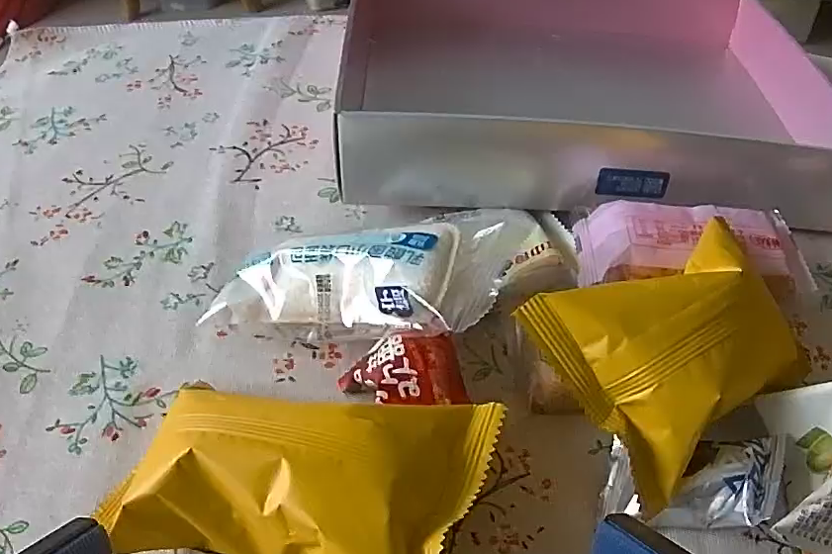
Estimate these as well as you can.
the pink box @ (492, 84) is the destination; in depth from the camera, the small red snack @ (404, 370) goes farther
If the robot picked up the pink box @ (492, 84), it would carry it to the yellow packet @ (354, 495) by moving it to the left in the frame.
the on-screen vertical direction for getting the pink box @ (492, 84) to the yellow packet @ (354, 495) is down
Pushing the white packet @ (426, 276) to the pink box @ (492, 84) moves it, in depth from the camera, farther
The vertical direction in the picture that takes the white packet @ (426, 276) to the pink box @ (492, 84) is up.
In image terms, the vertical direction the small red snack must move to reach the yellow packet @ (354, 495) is down.
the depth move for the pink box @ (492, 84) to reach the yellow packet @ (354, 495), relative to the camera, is closer
